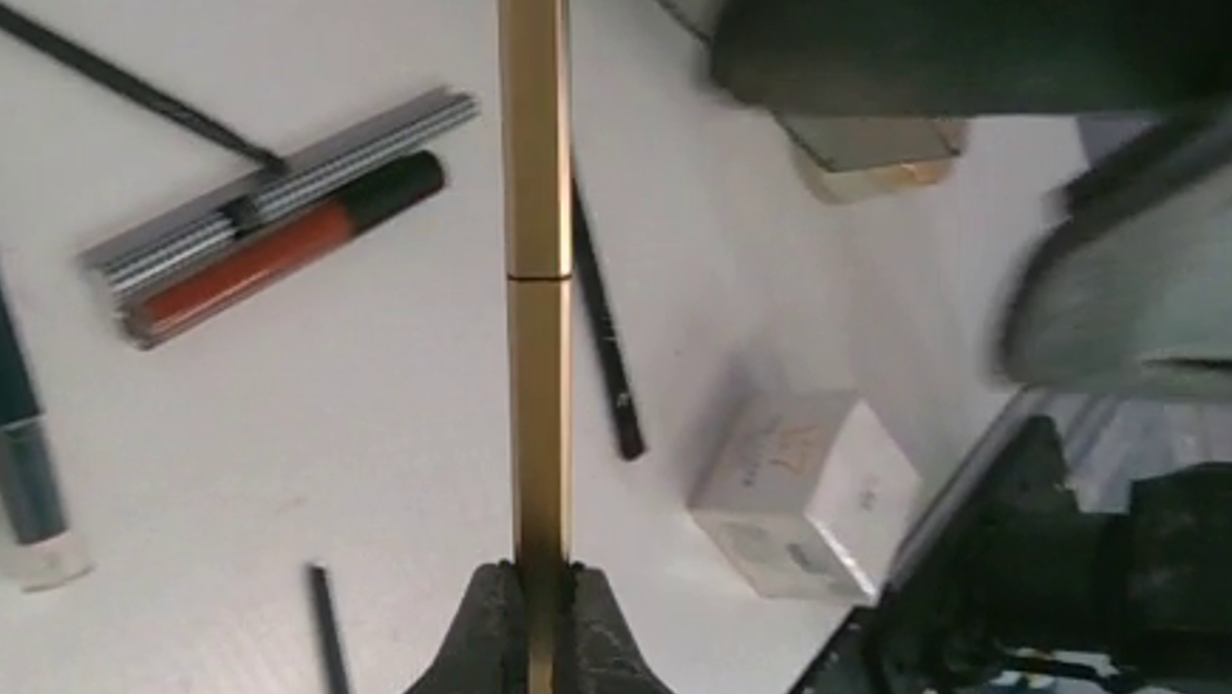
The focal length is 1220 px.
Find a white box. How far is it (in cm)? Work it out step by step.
Location: (805, 494)
Endpoints: (760, 593), (862, 403)
Size in pixels = √((862 − 760)² + (593 − 403)²) = 216 px
Real size ≈ 7.9 cm
Depth = focal length × real size / size in pixels = 1220 × 7.9 / 216 = 44.6 cm
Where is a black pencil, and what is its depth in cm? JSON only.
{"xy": [616, 380], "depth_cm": 40.6}
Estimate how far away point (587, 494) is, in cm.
39.8
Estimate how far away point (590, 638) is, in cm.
11.4
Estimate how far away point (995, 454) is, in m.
0.587
